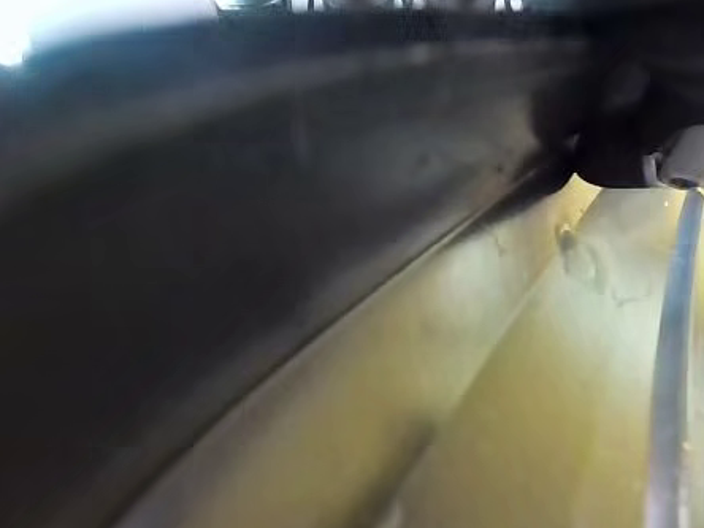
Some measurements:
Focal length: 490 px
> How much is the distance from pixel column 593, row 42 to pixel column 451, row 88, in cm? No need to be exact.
3
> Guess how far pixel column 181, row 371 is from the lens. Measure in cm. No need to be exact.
7
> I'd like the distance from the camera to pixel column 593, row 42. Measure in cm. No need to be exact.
8
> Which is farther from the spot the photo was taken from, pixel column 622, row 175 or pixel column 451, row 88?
pixel column 622, row 175
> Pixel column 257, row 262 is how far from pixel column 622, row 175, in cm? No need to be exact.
8
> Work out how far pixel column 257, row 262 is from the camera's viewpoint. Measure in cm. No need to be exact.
7
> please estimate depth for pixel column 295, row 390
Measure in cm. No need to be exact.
8
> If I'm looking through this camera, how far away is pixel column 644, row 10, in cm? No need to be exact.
6
